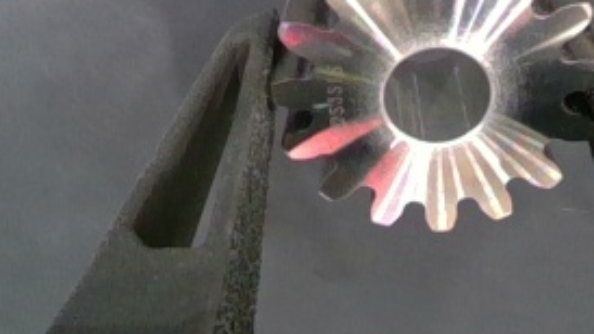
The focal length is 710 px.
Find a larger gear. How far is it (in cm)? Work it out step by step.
Pixel: (404, 59)
Opposite edges: (281, 103), (582, 31)
Size in pixels = sqrt((582 - 281)^2 + (103 - 31)^2) = 309 px
Actual size: about 4.5 cm
Depth = focal length * actual size / size in pixels = 710 * 4.5 / 309 = 10.3 cm
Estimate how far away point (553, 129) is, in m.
0.106
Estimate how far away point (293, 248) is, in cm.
21.9
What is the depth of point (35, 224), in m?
0.216
